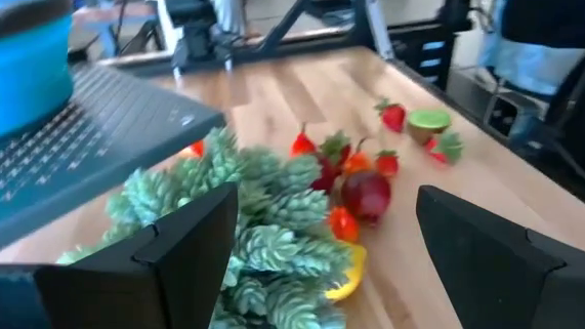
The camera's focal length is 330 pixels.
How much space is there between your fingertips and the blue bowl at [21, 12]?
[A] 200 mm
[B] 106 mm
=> A
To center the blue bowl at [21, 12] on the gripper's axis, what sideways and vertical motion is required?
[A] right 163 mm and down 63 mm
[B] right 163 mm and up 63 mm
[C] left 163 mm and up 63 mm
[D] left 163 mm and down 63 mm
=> C
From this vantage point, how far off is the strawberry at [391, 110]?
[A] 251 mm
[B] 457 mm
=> B
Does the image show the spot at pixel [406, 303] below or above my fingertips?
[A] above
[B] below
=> B
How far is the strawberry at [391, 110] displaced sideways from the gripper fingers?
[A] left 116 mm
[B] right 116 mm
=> B
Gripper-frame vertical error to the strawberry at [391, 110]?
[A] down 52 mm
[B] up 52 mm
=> A
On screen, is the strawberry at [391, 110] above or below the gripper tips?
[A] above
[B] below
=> A
